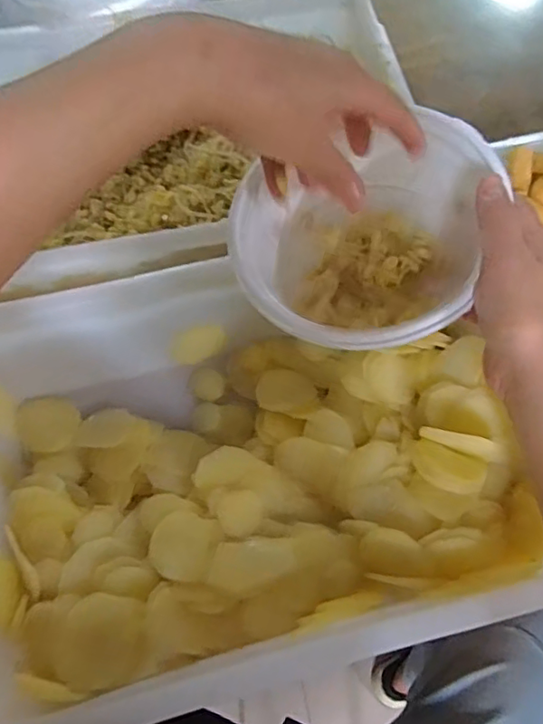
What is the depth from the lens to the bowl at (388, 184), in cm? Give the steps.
Edge pixels: (236, 191), (509, 191)
True span across the view ≈ 17.4 cm
Apparent span = 509 - 236 = 273 px
Focal length ≈ 580 px
Depth = focal length * true span / apparent span = 580 * 17.4 / 273 = 37.0 cm
